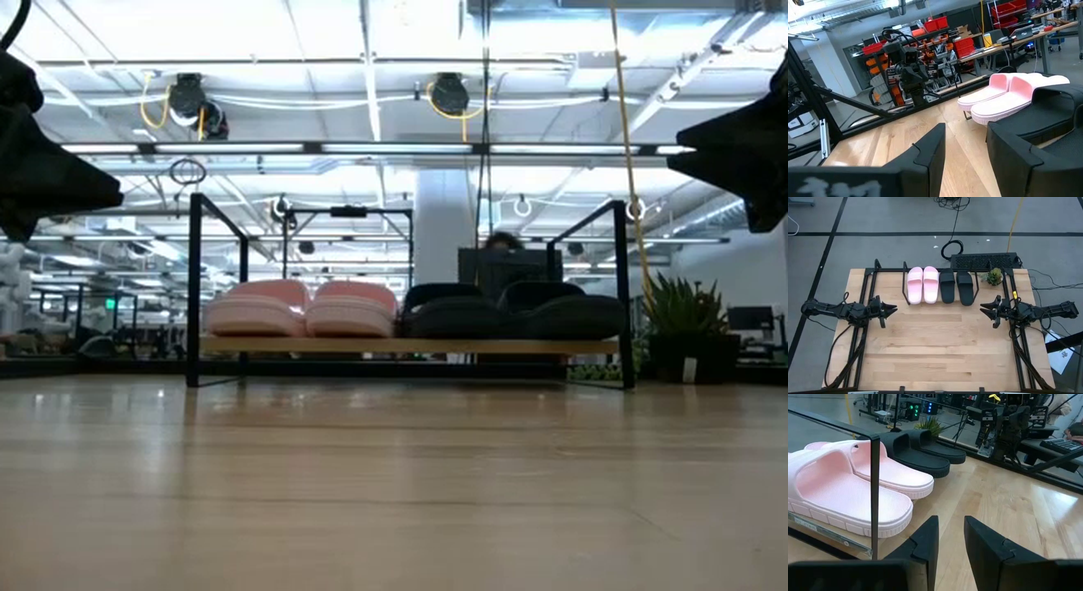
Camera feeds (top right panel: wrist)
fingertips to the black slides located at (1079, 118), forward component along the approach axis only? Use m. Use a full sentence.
In the gripper's forward direction, the gap from the tips to the black slides located at (1079, 118) measures 0.126 m.

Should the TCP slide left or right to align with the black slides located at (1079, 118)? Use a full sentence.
To line up with the black slides located at (1079, 118), the gripper must shift right.

